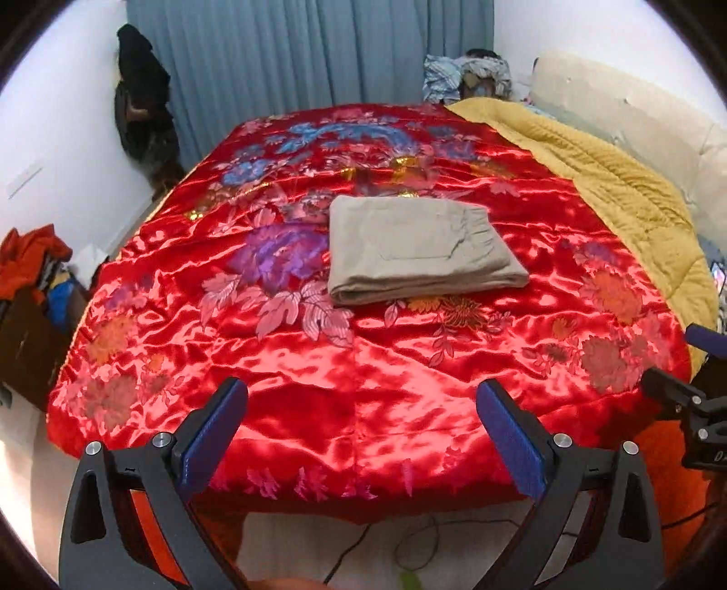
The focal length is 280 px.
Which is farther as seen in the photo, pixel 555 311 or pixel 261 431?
pixel 555 311

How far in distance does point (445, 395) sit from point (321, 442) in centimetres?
13.9

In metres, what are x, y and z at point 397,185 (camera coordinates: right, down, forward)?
(0.086, -0.260, 0.595)

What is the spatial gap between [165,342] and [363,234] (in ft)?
1.181

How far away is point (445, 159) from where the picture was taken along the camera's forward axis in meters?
0.696

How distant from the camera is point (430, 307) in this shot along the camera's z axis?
362 millimetres

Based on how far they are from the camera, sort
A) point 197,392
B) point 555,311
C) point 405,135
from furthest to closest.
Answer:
1. point 405,135
2. point 555,311
3. point 197,392

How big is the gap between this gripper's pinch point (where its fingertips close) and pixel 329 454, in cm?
16.6

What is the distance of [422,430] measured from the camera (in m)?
0.255

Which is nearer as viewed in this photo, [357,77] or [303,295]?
[303,295]

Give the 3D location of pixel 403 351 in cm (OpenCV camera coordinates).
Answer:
(5.1, 6.0, 32.1)

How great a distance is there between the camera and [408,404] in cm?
27.7

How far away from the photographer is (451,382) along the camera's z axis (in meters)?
0.289

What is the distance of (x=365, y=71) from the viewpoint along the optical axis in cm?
170.8

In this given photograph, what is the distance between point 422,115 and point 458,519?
1.609 meters

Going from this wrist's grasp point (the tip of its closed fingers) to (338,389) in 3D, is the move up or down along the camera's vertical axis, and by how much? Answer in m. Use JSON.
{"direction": "down", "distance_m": 0.062}

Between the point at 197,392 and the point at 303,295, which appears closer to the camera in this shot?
the point at 197,392

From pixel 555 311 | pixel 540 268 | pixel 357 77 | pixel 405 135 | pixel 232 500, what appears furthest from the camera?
pixel 357 77

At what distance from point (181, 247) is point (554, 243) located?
74.4 centimetres

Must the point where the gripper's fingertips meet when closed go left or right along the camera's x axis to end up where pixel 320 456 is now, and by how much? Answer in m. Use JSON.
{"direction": "left", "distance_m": 0.038}

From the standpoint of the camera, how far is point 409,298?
1.227 feet

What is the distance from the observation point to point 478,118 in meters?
1.127

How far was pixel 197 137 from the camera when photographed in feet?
6.536

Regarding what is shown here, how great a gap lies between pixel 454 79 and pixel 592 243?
2049 millimetres

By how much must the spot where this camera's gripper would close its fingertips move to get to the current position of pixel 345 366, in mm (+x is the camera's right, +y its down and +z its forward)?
(-16, 40, 184)

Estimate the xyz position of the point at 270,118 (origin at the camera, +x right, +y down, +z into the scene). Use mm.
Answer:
(-533, -1084, 1354)

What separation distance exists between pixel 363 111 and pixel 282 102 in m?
1.154
